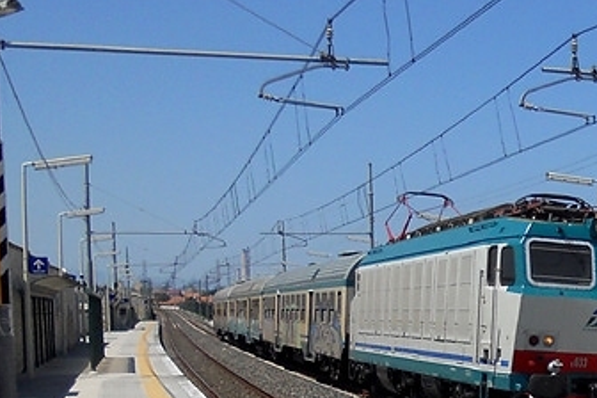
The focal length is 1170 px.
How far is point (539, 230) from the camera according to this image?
15.5m

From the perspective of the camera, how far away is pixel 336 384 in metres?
28.7

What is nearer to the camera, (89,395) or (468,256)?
(468,256)

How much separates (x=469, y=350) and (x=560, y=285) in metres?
1.80

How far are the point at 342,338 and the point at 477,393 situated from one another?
394 inches

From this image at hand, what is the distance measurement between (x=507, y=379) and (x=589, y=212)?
2932 mm

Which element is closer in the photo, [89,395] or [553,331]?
[553,331]

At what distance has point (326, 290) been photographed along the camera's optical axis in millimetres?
28454

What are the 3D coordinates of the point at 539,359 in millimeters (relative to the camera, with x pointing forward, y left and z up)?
(15267, -3177, -2137)

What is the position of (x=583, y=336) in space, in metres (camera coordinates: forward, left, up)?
(15.49, -3.84, -1.87)

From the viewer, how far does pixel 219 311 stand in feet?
202

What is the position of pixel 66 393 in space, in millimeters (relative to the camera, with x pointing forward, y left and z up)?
(24202, 4543, -3868)

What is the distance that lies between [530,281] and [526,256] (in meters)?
0.33

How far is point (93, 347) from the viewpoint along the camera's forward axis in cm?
3230

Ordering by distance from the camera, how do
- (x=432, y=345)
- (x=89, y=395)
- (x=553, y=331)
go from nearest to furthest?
(x=553, y=331) → (x=432, y=345) → (x=89, y=395)

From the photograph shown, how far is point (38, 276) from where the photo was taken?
29.7 meters

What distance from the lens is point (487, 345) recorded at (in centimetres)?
1582

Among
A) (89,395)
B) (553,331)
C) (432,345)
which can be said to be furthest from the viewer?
(89,395)

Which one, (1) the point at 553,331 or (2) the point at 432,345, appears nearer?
(1) the point at 553,331

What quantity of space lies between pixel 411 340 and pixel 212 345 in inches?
1517

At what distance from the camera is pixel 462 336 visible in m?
16.7

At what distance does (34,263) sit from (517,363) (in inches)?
681

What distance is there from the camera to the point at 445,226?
1931cm
